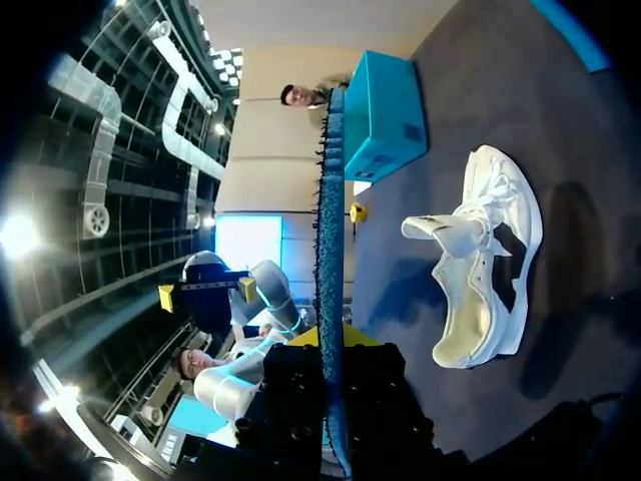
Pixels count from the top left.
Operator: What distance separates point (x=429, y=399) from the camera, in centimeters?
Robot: Looks like 34.6 centimeters.
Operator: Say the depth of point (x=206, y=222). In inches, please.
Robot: 247.1 inches.
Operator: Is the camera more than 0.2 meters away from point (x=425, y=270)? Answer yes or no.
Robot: Yes.
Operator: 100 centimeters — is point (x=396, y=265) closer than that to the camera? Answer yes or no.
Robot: Yes.
